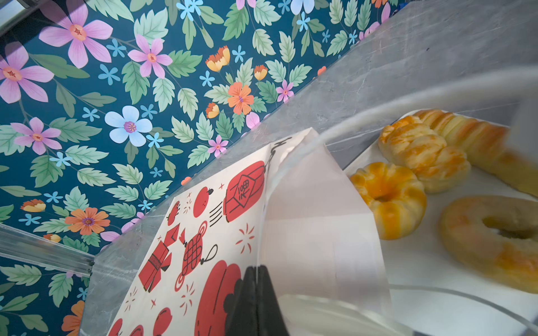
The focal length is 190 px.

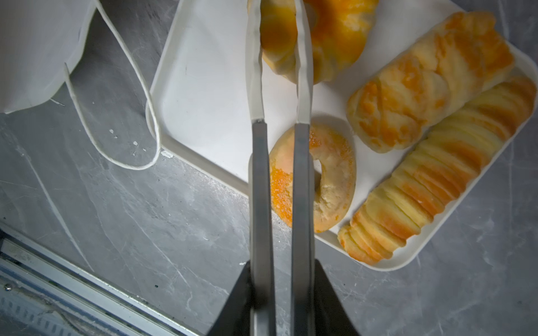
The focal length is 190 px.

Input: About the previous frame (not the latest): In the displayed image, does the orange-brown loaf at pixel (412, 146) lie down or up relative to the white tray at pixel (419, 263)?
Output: up
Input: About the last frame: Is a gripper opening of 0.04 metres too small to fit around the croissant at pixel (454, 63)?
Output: Yep.
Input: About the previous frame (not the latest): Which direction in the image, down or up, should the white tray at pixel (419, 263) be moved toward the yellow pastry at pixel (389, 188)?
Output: up
